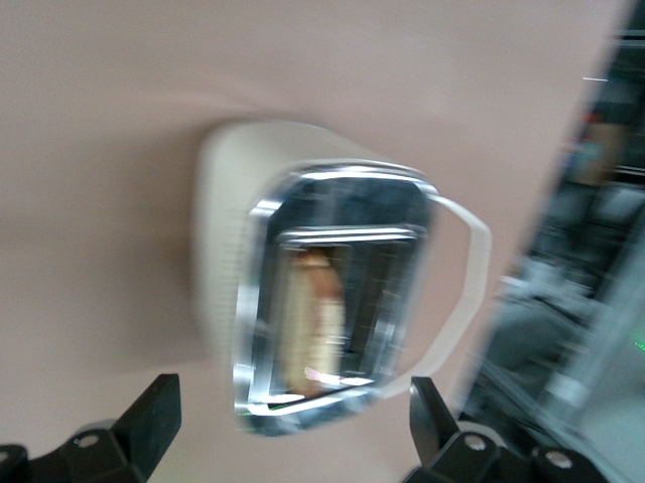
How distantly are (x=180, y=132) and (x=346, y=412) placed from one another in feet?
1.003

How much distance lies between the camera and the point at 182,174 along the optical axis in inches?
15.20

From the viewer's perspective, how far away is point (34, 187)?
0.335 meters

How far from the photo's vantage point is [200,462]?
1.874 ft

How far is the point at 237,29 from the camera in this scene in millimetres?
353

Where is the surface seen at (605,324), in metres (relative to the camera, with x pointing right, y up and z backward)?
(0.837, -0.244, -1.154)

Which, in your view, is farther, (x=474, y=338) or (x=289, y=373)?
(x=474, y=338)

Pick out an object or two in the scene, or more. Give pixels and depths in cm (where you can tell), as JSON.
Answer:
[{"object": "white cord", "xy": [473, 290]}, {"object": "toaster", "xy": [323, 283], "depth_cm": 27.7}, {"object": "bread", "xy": [310, 322], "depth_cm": 28.8}]

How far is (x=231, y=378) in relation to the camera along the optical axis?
0.323m

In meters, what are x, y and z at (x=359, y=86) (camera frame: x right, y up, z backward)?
(0.038, 0.174, -0.430)

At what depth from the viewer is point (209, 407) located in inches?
20.96

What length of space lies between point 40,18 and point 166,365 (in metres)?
0.367

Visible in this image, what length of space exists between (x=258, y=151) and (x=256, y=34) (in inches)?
5.56

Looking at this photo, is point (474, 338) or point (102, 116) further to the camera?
point (474, 338)

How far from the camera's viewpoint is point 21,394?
0.407 m

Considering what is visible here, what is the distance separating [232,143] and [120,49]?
11.7 centimetres

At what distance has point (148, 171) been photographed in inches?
14.58

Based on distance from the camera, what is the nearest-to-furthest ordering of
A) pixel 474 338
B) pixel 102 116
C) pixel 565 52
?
pixel 102 116, pixel 565 52, pixel 474 338
